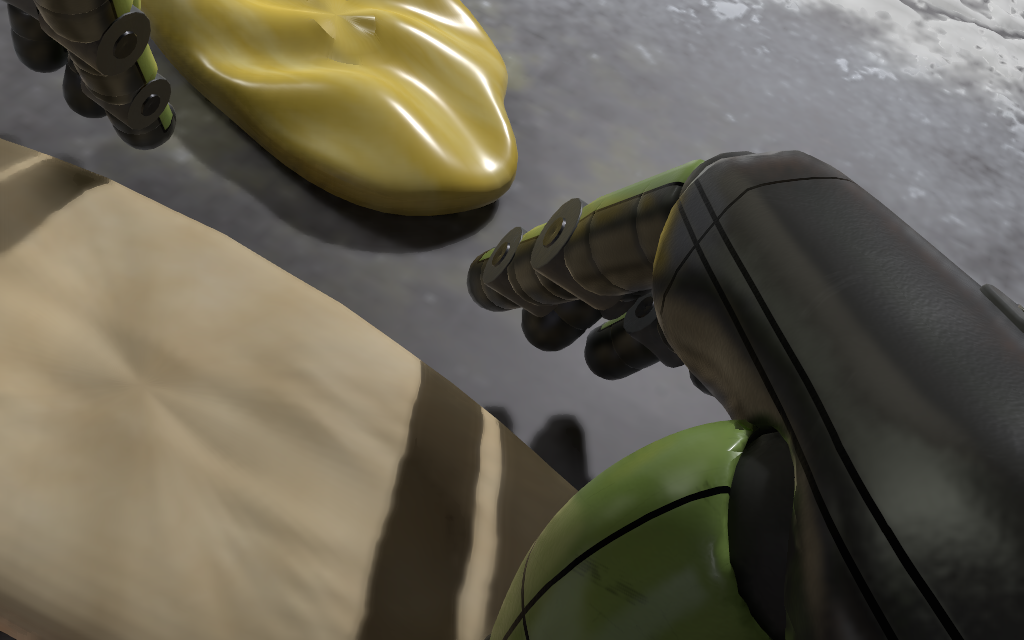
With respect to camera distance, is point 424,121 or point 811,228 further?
point 424,121

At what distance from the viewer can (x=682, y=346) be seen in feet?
0.413

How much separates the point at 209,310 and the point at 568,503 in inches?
4.89

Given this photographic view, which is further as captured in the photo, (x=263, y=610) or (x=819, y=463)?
(x=263, y=610)

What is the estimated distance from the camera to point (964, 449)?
8.0 cm

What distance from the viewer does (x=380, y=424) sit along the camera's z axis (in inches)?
8.08

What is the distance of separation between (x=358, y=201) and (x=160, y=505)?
0.109 meters

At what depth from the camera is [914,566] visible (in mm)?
77

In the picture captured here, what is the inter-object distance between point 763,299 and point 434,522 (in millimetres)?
103

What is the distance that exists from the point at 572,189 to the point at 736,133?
0.232 feet

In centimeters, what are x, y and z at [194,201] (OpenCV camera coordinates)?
(-8.4, -3.2, 26.1)

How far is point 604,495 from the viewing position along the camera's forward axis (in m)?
0.106

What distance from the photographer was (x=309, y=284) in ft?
0.829

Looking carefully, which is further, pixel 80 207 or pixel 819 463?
pixel 80 207

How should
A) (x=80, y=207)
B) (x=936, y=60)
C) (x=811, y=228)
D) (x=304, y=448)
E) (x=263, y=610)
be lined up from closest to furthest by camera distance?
(x=811, y=228) < (x=263, y=610) < (x=304, y=448) < (x=80, y=207) < (x=936, y=60)

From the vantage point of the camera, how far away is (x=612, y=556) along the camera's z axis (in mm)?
102

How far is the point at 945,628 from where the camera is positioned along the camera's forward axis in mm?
73

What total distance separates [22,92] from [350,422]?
149mm

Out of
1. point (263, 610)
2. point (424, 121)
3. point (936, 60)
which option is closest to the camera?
point (263, 610)

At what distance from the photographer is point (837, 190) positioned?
12.4 centimetres

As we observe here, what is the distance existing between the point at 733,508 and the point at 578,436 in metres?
0.144

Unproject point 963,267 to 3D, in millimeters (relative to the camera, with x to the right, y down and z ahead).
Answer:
(143, -17, 312)

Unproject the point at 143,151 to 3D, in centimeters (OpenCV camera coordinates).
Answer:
(-10.1, -4.6, 26.9)
